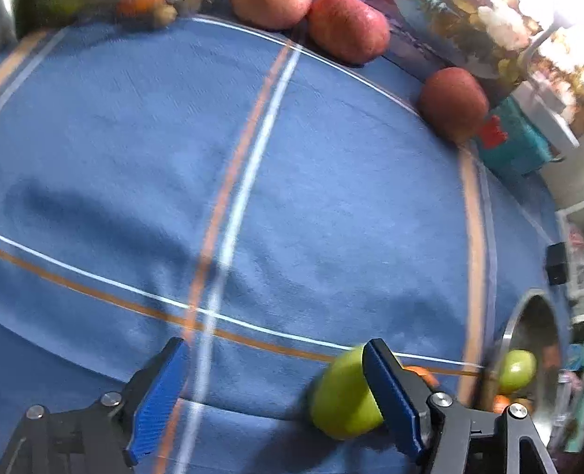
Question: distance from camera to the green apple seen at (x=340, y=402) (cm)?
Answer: 10.8

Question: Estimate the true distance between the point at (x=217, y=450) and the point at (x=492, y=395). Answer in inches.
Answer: 7.6

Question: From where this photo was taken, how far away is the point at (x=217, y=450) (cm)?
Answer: 10.5

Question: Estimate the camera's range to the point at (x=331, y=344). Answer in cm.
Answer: 14.5

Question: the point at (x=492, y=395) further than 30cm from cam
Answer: no

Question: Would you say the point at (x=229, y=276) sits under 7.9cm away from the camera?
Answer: no

